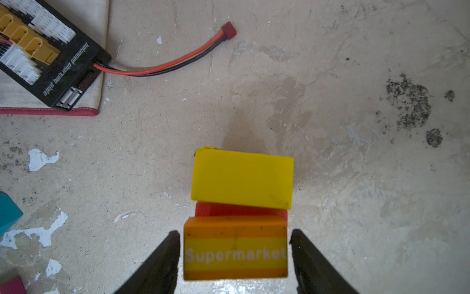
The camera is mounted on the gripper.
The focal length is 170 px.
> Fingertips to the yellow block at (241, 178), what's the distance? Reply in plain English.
The distance from the fingertips to the yellow block at (241, 178) is 0.034 metres.
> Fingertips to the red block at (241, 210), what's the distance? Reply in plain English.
The distance from the fingertips to the red block at (241, 210) is 0.016 metres.
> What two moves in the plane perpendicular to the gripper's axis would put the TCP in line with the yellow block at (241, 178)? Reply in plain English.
To center the yellow block at (241, 178) on the tool axis, the gripper moves 0.005 metres right and 0.029 metres up.
